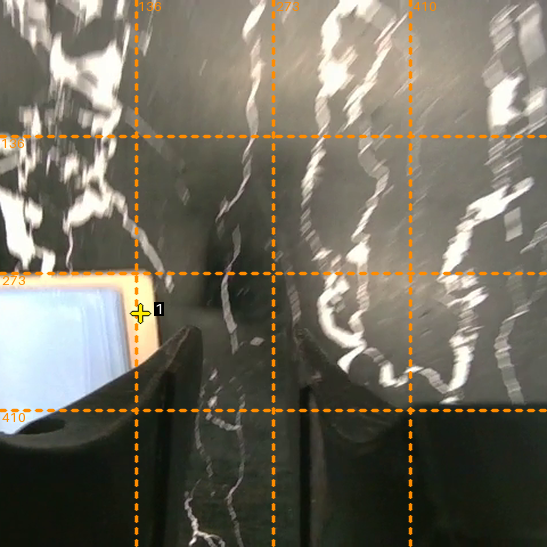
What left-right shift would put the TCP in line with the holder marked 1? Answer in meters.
0.05 m left
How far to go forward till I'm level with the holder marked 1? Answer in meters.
0.04 m
